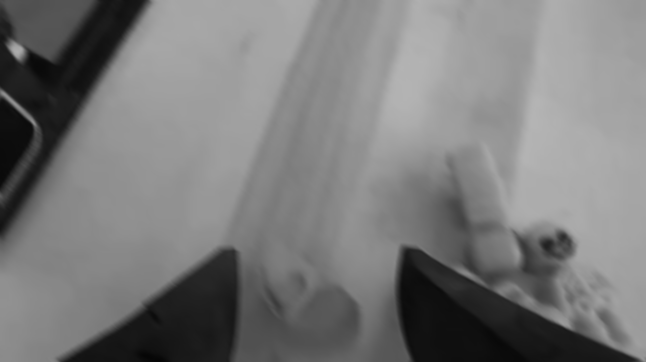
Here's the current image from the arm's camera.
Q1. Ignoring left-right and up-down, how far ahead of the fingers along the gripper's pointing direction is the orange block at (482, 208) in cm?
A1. 1.3

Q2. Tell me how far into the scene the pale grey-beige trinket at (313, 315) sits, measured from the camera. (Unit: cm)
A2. 11.7

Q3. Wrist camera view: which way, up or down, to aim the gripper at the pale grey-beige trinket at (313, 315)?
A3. down

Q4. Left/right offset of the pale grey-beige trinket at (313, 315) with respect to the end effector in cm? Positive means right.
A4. -0.3

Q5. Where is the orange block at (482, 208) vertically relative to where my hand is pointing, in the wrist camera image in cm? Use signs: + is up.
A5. 1.2

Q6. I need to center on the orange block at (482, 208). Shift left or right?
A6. right

